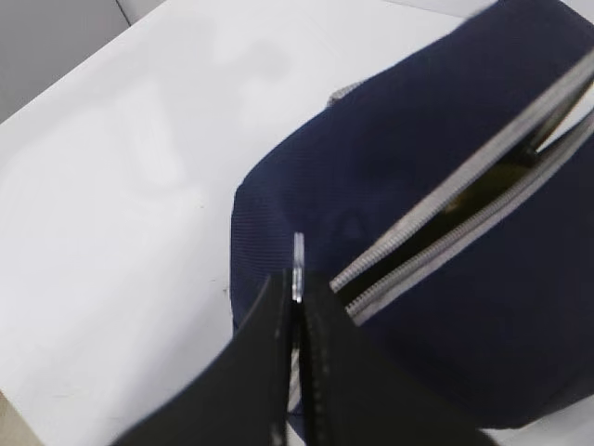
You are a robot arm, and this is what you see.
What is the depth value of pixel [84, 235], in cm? 47.0
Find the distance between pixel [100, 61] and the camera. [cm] 65.5
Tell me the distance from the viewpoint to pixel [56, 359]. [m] 0.400
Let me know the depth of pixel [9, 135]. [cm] 60.1
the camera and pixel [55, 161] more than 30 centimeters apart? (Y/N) Y
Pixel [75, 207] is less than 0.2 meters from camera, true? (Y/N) N
